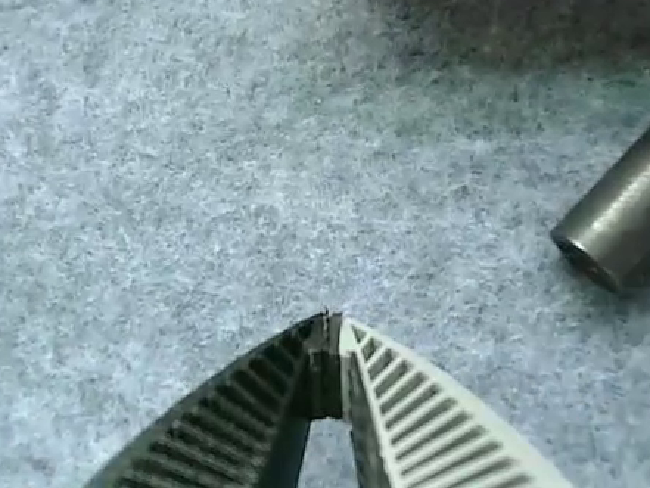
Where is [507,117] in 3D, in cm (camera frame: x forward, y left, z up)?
(13.4, -3.7, 2.6)

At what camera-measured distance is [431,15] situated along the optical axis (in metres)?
0.137

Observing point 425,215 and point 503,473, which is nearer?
point 503,473

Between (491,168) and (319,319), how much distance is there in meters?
0.046

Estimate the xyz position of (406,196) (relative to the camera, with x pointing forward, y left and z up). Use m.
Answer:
(0.135, -0.017, 0.010)

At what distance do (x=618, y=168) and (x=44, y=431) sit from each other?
5.00 inches

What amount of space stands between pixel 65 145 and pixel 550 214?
0.103 m

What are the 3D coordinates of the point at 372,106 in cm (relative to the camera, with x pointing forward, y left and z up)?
(13.8, -1.0, 2.8)

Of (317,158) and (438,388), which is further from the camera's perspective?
(317,158)

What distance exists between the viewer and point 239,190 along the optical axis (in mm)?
141

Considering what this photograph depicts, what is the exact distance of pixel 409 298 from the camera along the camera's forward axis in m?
0.134

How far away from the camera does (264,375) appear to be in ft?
0.363

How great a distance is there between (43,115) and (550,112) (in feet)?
0.354

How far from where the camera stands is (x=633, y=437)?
0.128 meters

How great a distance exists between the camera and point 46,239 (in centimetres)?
14.7

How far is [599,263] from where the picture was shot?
117 millimetres

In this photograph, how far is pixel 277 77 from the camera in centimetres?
14.1

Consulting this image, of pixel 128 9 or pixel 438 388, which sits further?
pixel 128 9

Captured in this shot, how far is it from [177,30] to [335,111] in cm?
3.9

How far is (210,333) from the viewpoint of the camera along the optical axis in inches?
5.50

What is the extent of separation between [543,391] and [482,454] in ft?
0.157
